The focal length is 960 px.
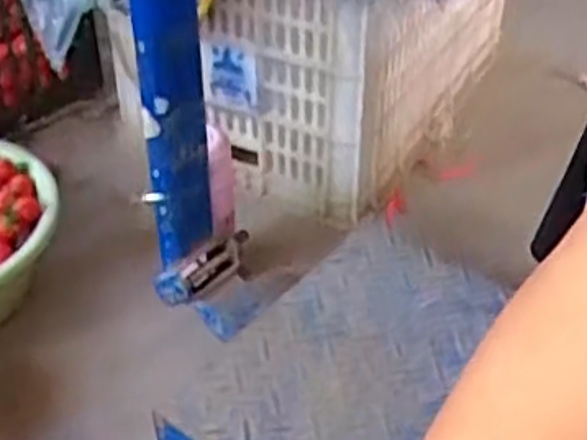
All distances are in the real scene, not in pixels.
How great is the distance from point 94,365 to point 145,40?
1.086ft

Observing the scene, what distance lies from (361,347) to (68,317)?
0.304 m

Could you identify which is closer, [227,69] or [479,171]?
[227,69]

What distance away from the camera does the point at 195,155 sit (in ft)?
2.606

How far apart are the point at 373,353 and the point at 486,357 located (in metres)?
0.414

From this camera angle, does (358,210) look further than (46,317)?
Yes

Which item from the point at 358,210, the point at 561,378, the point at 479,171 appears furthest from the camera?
the point at 479,171

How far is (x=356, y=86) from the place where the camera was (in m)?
0.959

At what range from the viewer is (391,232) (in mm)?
918

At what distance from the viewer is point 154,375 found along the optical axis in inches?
33.85

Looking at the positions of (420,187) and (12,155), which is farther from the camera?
(420,187)

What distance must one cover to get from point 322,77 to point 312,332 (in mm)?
287

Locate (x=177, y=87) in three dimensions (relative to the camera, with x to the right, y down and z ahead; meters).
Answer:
(-0.090, -0.102, 0.756)

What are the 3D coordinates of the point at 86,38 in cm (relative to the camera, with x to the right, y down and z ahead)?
(-24.4, -21.2, 114.0)

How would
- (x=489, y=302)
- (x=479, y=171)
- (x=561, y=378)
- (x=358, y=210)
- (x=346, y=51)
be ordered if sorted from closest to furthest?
(x=561, y=378), (x=489, y=302), (x=346, y=51), (x=358, y=210), (x=479, y=171)

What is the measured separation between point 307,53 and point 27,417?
0.437 metres

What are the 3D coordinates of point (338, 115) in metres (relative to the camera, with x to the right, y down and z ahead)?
(0.046, -0.105, 0.989)

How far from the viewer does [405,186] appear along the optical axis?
1.139 metres

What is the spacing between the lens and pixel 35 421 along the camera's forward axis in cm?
84.7

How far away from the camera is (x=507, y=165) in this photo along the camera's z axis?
1226 millimetres

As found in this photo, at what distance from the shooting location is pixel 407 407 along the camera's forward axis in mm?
758

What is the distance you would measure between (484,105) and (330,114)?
33.5cm

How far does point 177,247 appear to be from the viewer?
0.851m
